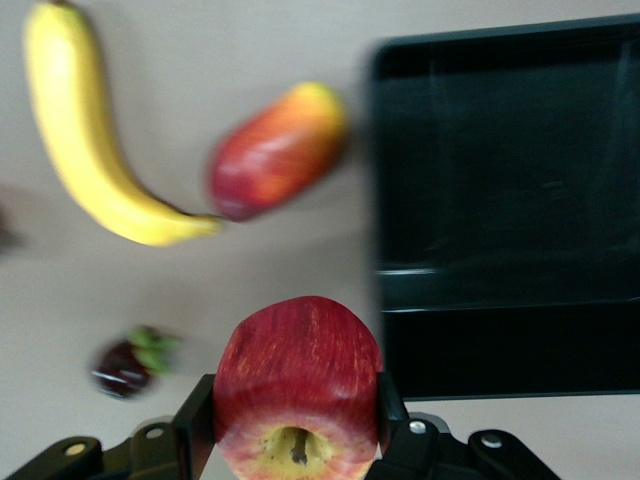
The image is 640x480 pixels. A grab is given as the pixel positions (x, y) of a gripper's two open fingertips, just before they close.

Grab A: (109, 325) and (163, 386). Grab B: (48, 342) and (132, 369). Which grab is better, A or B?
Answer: A

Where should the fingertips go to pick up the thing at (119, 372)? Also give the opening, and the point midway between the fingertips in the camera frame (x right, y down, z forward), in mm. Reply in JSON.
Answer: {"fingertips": [[97, 339], [169, 378]], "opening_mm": 79, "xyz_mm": [-188, 114, 382]}

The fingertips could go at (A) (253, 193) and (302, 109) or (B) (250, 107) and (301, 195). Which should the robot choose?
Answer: B

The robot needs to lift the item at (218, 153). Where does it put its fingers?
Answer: [[242, 103], [305, 200]]

